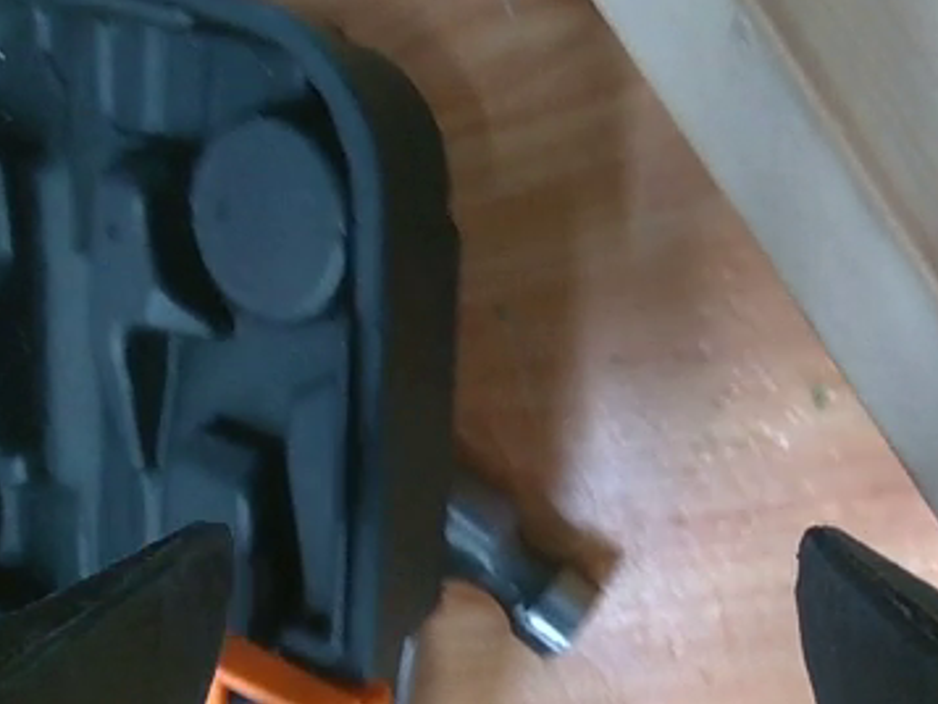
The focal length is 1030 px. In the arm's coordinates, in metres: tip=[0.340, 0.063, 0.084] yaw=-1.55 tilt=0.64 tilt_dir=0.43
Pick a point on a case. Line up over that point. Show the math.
Case: at (93, 240)
Spot straight below the gripper: (618, 422)
Offset right in the picture ≈ -0.099 m
Offset up in the picture ≈ 0.037 m
Picture right, in the arm's axes = (cos(yaw), sin(yaw)) = (cos(-1.55), sin(-1.55)) = (0.021, -1.000)
Picture up, in the arm's axes = (-sin(yaw), cos(yaw)) = (1.000, 0.021)
Move = offset right * picture right + offset up * picture up = -0.099 * (0.021, -1.000) + 0.037 * (1.000, 0.021) = (0.035, 0.100) m
Goal = tip + move = (0.340, 0.063) + (0.035, 0.100) = (0.375, 0.163) m
Distance to move = sqrt(0.035^2 + 0.100^2) = 0.106 m
Already lined up (within 0.02 m)? 0.106 >= 0.02, so no
